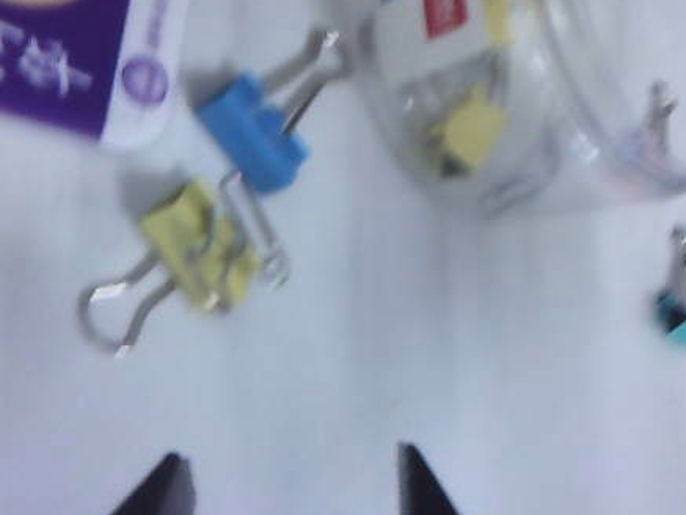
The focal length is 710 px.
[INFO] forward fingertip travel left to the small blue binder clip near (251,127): 0.080 metres
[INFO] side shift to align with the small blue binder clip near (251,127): Left by 0.017 metres
